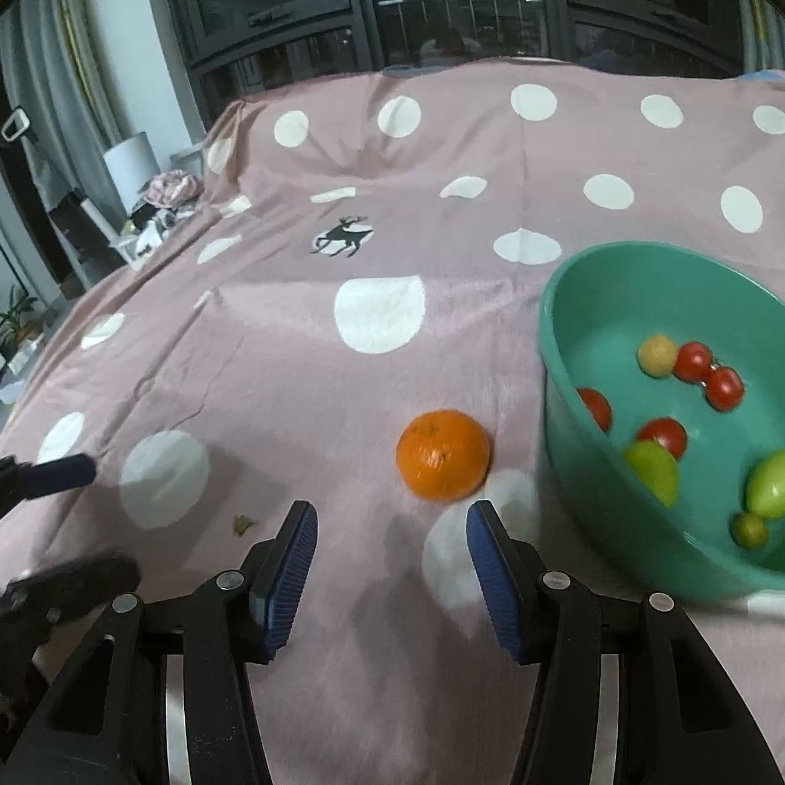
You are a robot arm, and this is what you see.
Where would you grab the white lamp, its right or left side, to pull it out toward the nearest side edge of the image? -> Left
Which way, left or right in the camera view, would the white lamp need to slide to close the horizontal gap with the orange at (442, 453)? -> Right
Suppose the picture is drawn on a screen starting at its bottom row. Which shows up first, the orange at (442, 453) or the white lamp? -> The orange
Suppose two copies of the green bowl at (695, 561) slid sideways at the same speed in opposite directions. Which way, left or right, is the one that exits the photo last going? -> Left
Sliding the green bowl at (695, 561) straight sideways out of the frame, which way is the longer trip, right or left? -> Left
